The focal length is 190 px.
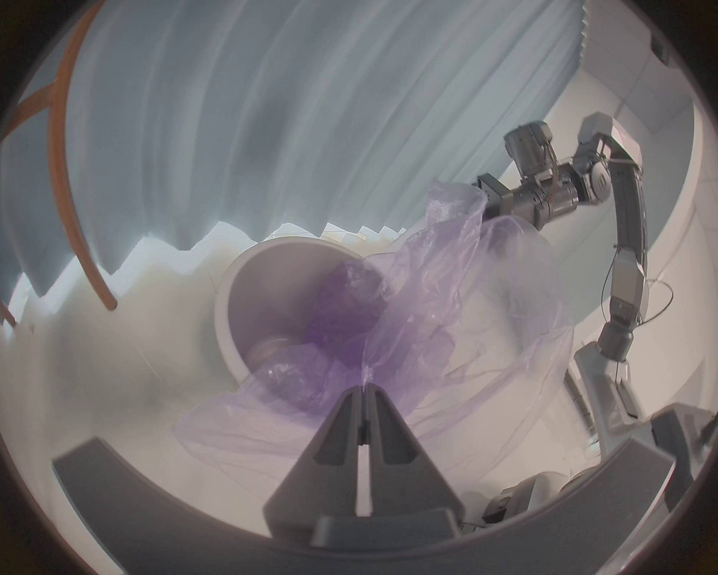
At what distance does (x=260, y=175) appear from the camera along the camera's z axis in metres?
0.375

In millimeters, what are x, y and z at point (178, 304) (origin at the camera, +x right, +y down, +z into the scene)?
(-362, 33, 304)

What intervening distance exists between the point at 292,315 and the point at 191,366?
0.681 ft

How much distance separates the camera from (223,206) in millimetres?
414

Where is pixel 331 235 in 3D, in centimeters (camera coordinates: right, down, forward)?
(-10.8, -20.7, 74.8)

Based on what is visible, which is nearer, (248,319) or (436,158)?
(248,319)

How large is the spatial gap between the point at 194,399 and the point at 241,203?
442mm

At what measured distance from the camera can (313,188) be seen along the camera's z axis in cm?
53.6

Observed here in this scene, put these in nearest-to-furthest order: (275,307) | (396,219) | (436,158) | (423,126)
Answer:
1. (275,307)
2. (423,126)
3. (436,158)
4. (396,219)

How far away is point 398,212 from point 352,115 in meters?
0.571

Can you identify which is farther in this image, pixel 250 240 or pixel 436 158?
pixel 436 158

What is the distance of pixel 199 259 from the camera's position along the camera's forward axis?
0.387m

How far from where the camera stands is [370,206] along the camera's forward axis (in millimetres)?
723

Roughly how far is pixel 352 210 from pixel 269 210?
1.178 ft

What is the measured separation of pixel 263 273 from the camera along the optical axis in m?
0.216

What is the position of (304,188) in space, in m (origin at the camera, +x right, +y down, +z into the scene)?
(-0.161, -0.298, 0.534)

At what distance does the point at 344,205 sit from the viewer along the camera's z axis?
69.2cm

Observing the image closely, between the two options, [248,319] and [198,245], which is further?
[198,245]

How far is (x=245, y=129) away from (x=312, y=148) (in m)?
0.184

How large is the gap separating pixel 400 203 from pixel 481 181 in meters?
0.721

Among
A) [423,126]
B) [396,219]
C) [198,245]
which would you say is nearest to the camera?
[198,245]

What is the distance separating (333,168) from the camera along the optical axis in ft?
1.640

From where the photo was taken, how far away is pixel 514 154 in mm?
164
